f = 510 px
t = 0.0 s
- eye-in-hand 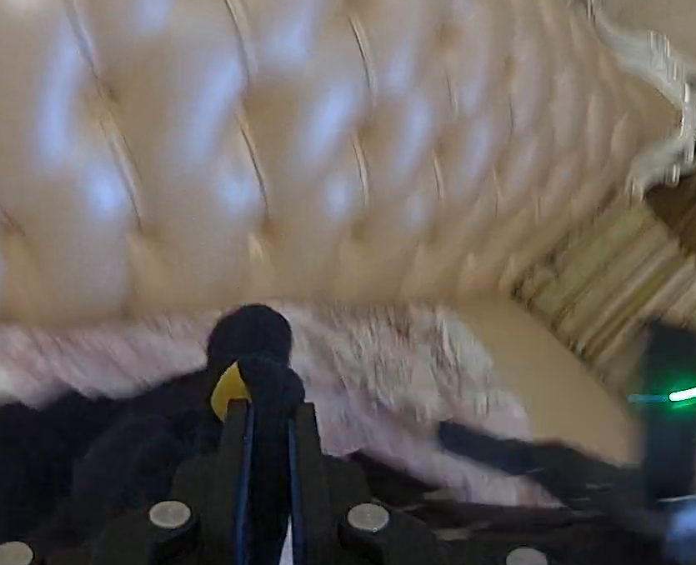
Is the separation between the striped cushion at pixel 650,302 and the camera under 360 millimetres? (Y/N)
N.
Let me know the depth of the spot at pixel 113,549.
Roughly 65 millimetres.
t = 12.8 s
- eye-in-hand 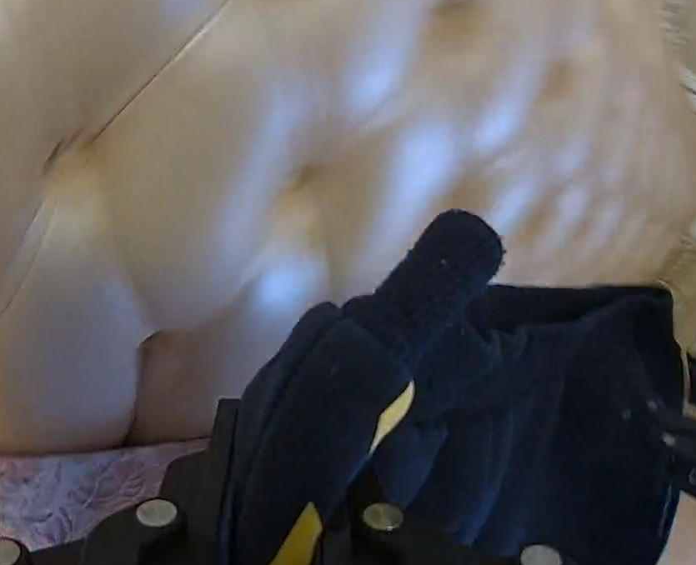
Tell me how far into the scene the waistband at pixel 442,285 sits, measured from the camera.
Roughly 99 millimetres.
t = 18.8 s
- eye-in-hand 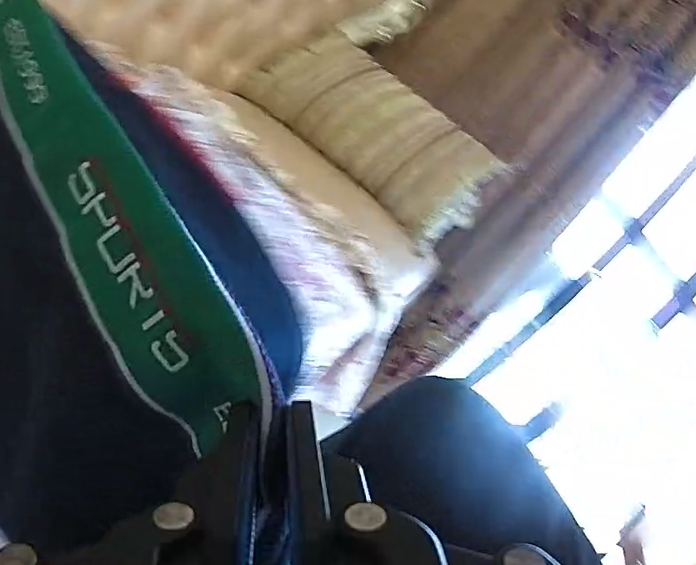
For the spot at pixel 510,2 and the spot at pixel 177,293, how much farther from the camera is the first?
Roughly 1105 millimetres.
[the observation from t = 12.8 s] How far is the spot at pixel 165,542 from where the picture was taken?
Roughly 69 millimetres.
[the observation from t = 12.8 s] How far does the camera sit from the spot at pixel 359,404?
Roughly 87 millimetres.
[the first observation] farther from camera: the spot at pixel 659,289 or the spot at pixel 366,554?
The spot at pixel 659,289.
